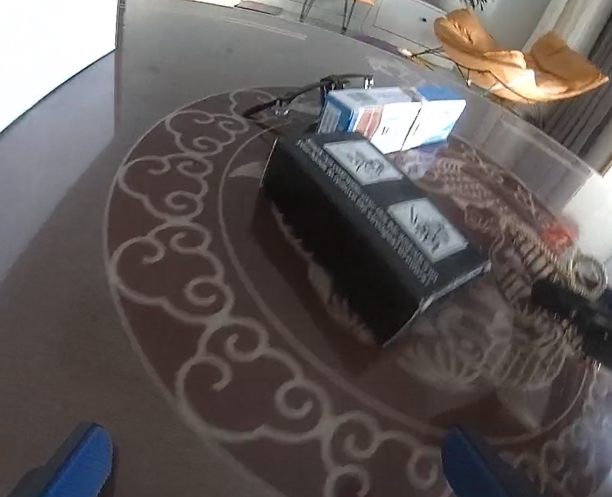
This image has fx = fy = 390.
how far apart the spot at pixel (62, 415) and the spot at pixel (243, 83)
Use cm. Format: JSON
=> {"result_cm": 26.2}
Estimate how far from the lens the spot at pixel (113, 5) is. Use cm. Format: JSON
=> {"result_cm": 25.4}
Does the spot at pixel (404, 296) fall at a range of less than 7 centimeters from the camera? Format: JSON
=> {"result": false}
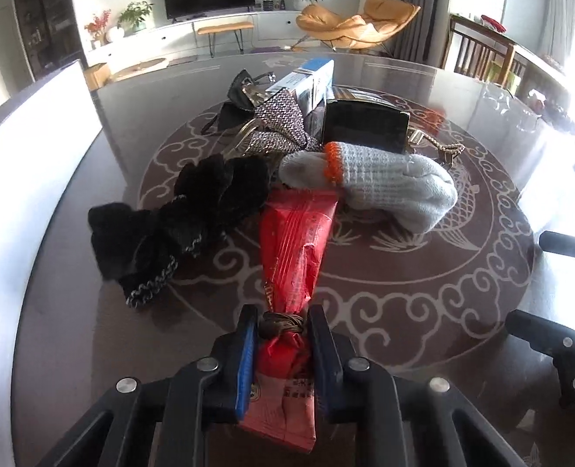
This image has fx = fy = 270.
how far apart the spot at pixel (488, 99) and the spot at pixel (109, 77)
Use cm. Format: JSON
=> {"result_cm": 299.7}
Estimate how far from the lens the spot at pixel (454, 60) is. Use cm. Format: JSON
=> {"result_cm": 172.2}
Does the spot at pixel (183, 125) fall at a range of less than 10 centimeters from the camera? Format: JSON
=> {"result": false}
